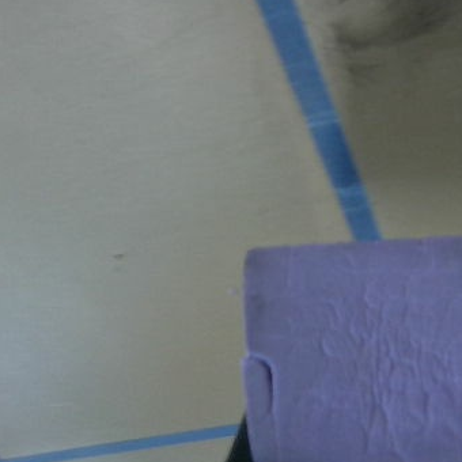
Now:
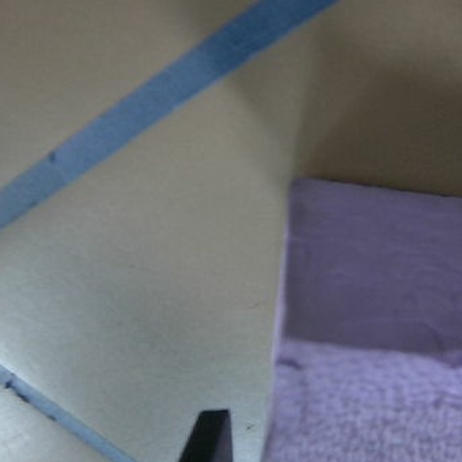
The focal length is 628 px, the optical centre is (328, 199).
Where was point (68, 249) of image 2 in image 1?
out of view
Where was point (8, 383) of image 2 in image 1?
out of view
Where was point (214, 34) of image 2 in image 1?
out of view
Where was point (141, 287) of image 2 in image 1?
out of view
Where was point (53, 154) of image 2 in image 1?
out of view
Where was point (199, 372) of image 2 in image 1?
out of view
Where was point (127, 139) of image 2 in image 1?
out of view
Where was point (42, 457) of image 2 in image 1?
out of view
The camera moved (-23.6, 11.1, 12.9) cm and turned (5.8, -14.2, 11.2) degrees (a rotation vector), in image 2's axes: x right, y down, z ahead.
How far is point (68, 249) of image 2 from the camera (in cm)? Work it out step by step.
Match in image 1: out of view, so can't triangulate
Depth: about 19.8 cm
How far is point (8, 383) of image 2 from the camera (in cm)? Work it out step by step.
Match in image 1: out of view, so can't triangulate
Depth: about 24.0 cm
